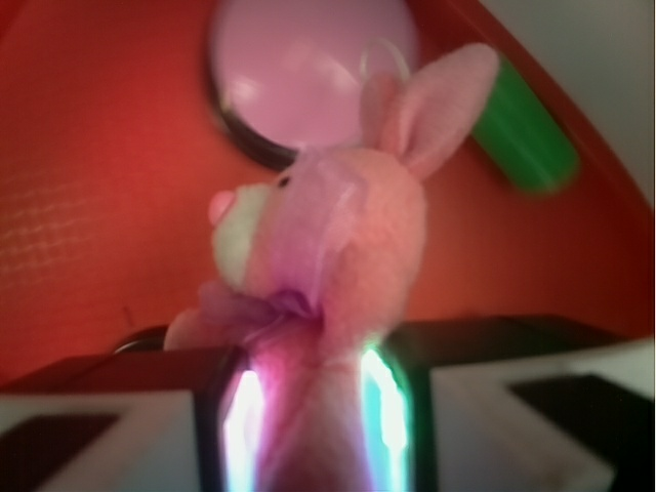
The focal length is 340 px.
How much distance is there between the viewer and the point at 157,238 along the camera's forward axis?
162mm

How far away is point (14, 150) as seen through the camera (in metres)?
0.14

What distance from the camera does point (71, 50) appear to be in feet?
0.45

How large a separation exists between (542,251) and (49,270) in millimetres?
269

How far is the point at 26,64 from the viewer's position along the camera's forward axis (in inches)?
5.38

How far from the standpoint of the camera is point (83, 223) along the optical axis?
157 mm

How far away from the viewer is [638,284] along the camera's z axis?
208 mm

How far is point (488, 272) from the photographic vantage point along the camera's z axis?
0.625 ft

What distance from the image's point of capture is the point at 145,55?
0.14m

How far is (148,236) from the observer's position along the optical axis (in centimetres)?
16.2

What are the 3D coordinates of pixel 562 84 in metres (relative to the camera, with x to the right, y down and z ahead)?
(0.130, -0.086, 0.163)

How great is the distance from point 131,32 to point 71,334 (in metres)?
0.15

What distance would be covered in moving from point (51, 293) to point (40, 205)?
44 mm

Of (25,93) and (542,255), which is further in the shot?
(542,255)

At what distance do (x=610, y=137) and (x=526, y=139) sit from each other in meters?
0.07

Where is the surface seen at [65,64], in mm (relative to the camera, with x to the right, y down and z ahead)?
(-110, -84, 139)

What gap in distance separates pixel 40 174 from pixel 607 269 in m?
0.33

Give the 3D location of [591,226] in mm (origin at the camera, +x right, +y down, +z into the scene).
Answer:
(171, -15, 194)

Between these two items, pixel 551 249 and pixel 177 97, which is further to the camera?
pixel 551 249

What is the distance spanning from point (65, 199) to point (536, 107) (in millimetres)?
228
